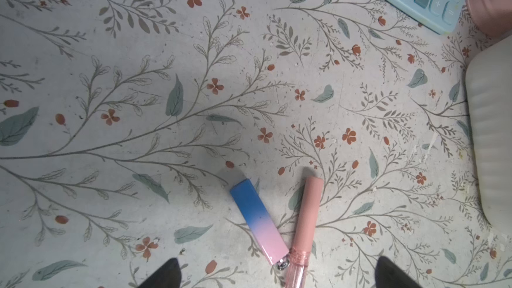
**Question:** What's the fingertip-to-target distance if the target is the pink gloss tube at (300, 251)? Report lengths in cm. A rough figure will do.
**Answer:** About 9 centimeters

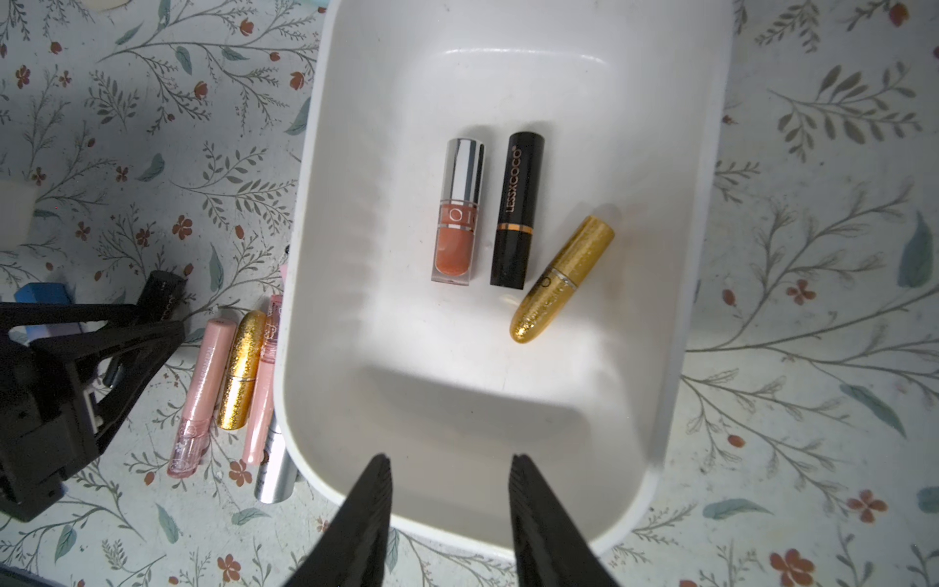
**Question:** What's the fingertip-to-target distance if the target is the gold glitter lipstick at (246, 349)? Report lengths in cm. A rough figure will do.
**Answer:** About 19 centimeters

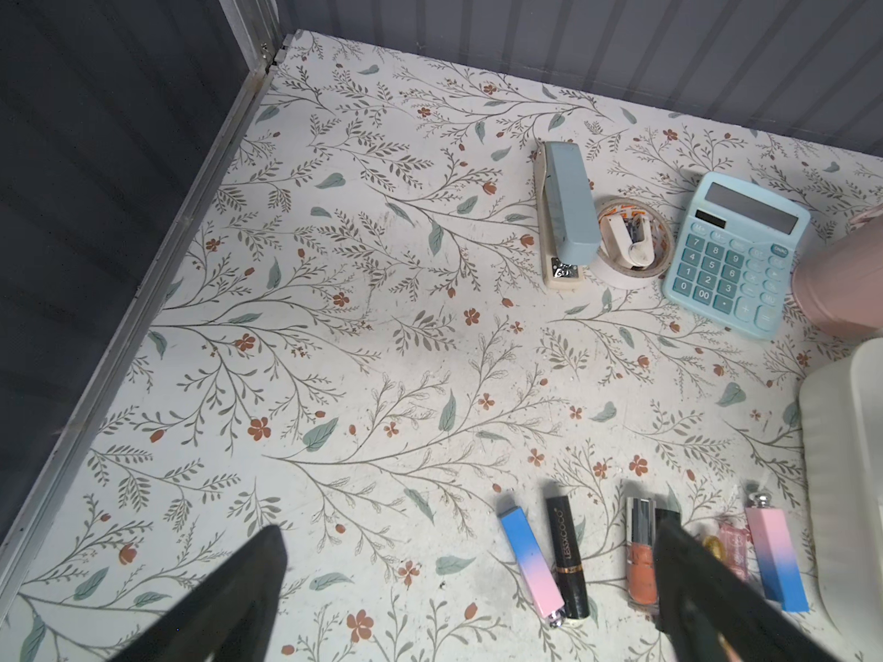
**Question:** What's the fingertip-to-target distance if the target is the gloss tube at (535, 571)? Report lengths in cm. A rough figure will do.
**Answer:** About 22 centimeters

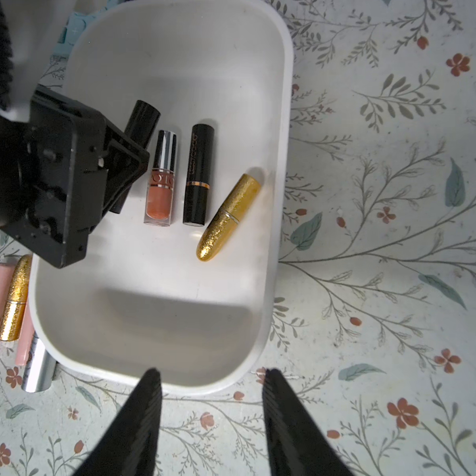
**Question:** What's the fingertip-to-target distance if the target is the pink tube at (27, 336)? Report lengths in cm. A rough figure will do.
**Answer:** About 23 centimeters

